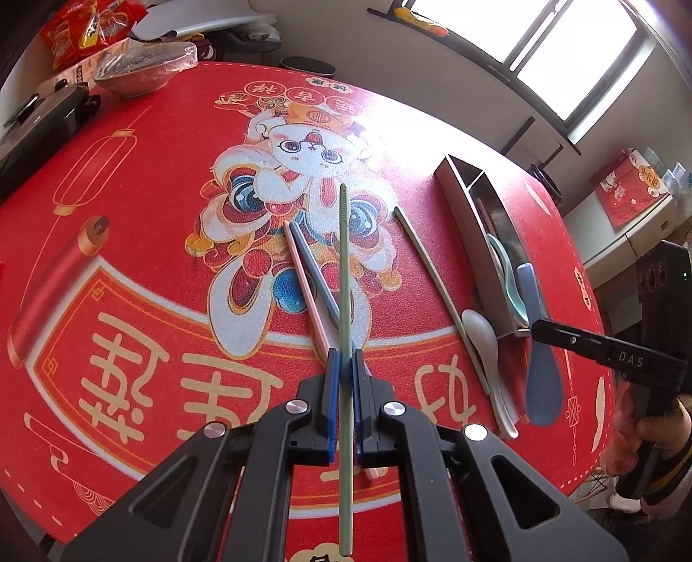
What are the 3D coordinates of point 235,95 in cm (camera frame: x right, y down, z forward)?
(-17.3, -30.8, 31.9)

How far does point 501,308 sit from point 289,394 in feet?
0.72

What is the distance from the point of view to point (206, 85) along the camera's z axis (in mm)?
315

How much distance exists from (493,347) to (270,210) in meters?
0.25

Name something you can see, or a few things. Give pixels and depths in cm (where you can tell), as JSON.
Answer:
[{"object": "green chopstick", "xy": [343, 276]}, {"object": "round worktop", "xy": [143, 207], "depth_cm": 19.3}, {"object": "white spoon", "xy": [482, 333], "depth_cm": 23.5}]

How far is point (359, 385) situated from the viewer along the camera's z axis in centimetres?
9.3

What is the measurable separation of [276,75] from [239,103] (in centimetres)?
16.7

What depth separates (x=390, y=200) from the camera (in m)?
0.30

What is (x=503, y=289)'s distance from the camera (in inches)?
9.46

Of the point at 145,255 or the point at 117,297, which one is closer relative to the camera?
the point at 117,297

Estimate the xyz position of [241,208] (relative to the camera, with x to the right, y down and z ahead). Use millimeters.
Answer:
(-95, -74, 229)

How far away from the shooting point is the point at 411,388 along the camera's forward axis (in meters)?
0.20

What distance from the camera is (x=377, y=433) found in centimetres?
7.2

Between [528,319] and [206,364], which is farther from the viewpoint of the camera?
[528,319]

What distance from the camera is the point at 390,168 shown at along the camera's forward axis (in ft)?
1.10

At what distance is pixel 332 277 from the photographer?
22.8 centimetres

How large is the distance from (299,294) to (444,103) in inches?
53.99

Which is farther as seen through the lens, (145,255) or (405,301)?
(405,301)
